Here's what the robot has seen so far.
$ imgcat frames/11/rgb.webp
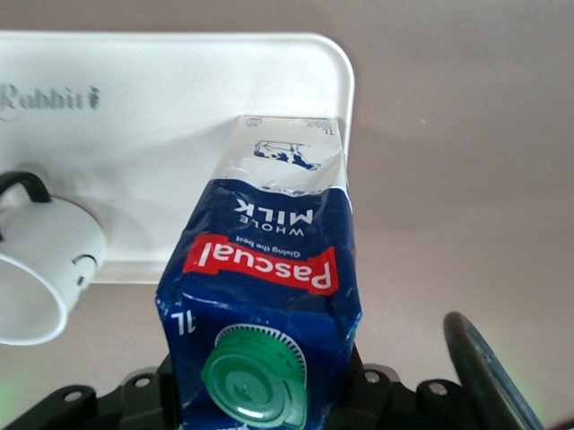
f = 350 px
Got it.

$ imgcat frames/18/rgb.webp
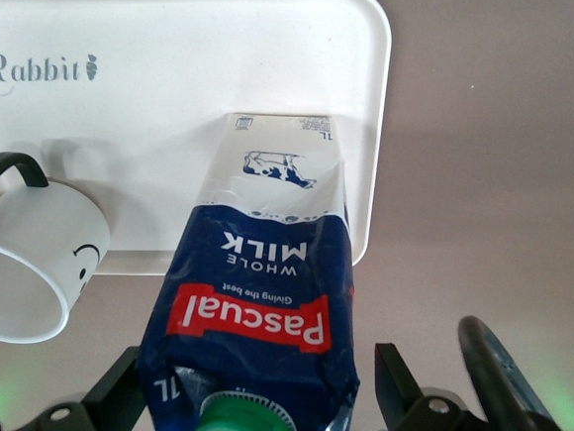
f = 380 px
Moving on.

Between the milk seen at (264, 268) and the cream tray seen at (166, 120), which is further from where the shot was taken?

The cream tray is further.

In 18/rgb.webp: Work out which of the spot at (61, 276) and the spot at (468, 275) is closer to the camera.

The spot at (61, 276) sits closer.

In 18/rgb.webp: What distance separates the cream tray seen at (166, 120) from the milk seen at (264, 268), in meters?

Close to 0.169m.

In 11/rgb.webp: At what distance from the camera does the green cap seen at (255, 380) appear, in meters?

0.096m from the camera.

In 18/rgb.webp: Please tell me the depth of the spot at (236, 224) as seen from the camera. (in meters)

0.170m or so.

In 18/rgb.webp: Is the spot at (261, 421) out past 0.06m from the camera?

Yes

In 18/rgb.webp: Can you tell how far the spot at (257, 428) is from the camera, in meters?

Roughly 0.110m from the viewpoint.

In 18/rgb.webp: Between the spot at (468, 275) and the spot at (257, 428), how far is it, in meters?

Estimated: 0.298m.

